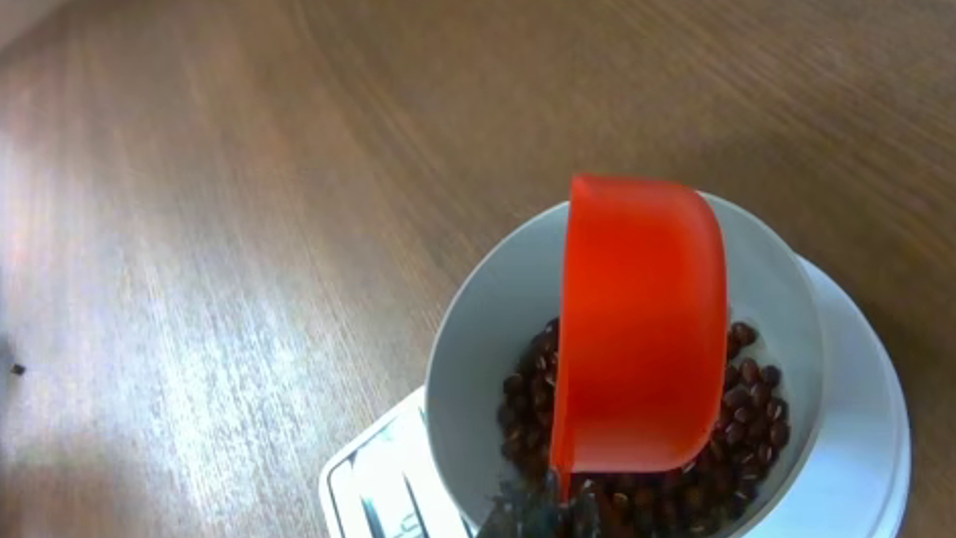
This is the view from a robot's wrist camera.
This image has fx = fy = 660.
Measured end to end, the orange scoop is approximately 48 mm.
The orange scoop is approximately 26 mm in width.
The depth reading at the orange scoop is 99 mm.
